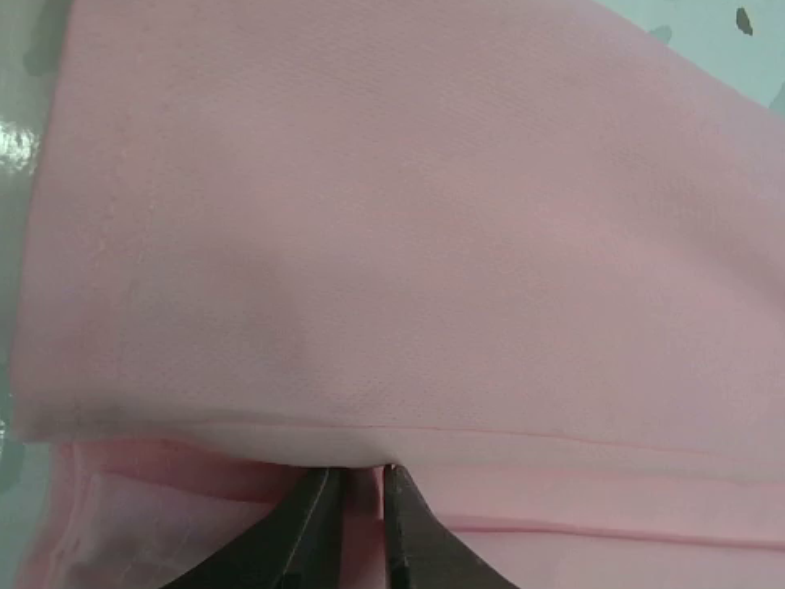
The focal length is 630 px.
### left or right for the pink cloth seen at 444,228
right

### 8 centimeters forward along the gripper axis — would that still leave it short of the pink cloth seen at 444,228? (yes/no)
no

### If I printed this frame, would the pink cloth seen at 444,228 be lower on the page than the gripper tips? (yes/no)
no

